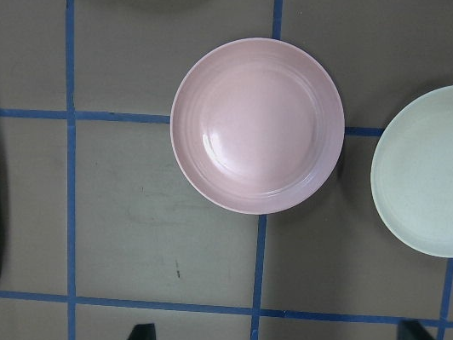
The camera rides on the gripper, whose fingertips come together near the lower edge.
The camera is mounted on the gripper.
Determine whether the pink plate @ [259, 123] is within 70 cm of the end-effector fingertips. Yes
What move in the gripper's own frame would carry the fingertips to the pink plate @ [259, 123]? Right 0.7 cm; up 10.3 cm; forward 33.1 cm
